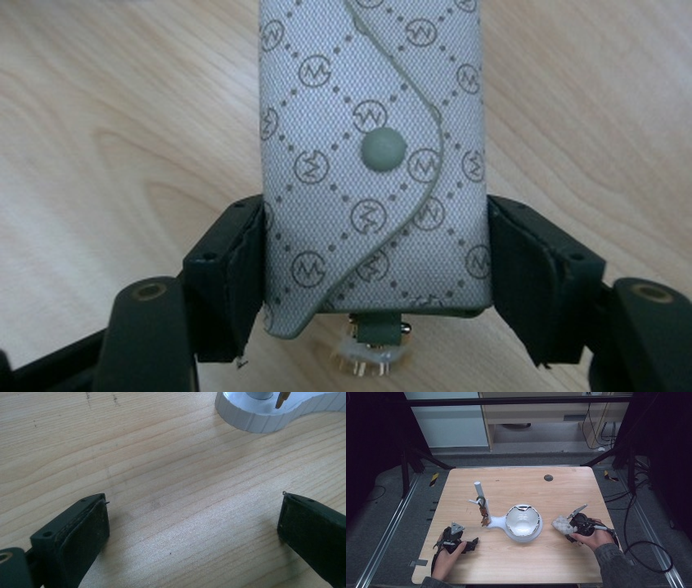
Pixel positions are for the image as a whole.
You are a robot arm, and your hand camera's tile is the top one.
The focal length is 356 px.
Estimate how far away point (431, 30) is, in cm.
8.7
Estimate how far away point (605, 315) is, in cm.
6.4
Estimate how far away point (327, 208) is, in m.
0.084
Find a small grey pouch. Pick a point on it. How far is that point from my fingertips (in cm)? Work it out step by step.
Where the fingertips would meet: at (373, 216), depth ≈ 11.2 cm
Small grey pouch: at (370, 164), depth ≈ 8.4 cm
Forward = object depth - fingertip depth = 8.4 - 11.2 = -2.8 cm
Right of the fingertips ≈ -0.3 cm
Down from the fingertips ≈ -1.4 cm
Straight-line distance = sqrt(forward^2 + right^2 + down^2) = sqrt((-2.8)^2 + (-0.3)^2 + (-1.4)^2) = 3.1 cm
